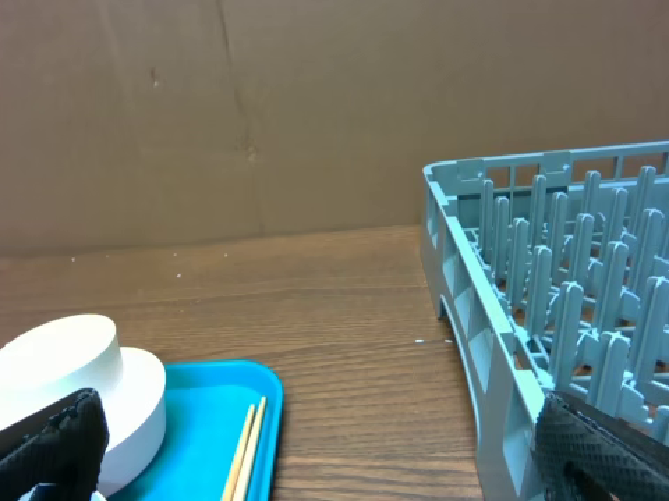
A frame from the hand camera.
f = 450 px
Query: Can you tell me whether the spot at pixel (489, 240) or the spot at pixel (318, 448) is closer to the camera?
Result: The spot at pixel (318, 448).
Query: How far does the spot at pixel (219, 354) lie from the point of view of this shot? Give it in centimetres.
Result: 41.9 cm.
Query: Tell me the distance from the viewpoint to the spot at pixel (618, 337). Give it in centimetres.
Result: 23.5 cm.
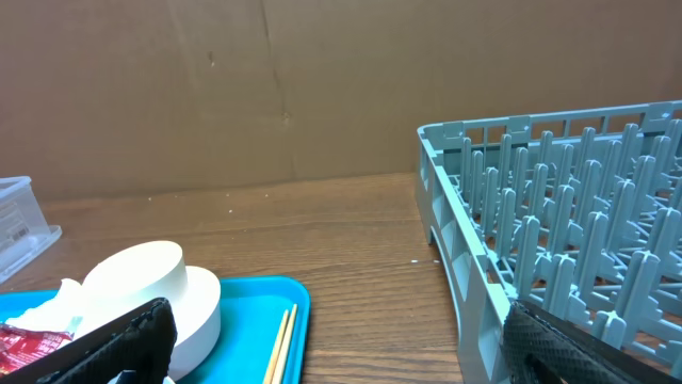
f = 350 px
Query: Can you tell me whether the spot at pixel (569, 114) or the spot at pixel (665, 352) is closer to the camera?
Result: The spot at pixel (665, 352).
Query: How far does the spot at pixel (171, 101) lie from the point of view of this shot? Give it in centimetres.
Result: 59.4 cm.
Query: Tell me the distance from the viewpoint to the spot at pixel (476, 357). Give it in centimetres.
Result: 23.4 cm.
